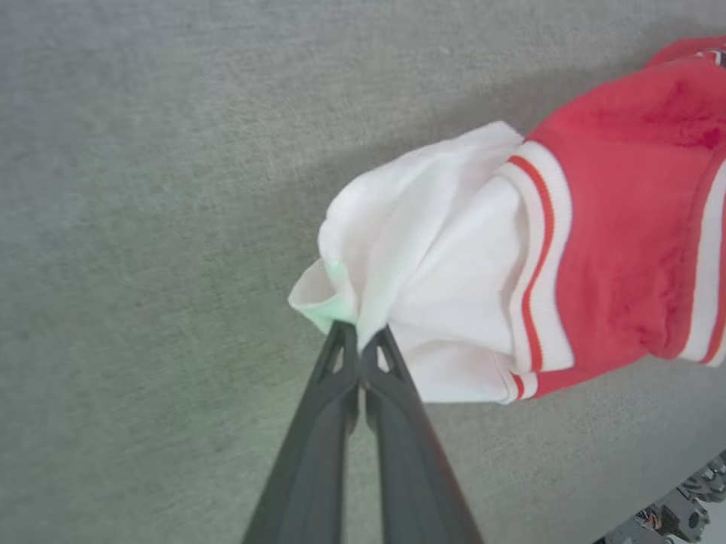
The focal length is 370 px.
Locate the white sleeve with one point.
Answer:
(428,258)

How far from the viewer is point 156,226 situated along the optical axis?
5.54 inches

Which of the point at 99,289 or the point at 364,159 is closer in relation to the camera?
the point at 99,289

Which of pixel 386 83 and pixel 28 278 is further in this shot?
pixel 386 83

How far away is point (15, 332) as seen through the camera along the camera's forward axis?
0.13m

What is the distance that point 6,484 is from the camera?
4.83 inches

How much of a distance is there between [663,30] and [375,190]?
0.25 meters

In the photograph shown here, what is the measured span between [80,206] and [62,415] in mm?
76

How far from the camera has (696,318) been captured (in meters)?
0.14

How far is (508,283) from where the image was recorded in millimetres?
133

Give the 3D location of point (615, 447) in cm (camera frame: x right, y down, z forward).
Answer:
(15.1, 10.5, 21.0)

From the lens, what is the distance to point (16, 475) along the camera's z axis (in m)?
0.12

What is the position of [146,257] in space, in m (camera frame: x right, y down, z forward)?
(-0.081, -0.005, 0.139)

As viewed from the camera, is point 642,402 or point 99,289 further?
point 642,402

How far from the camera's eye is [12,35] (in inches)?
5.28

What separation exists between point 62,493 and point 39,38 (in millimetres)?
169

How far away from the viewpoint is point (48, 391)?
12.8 centimetres

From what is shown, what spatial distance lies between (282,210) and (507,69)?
138 millimetres
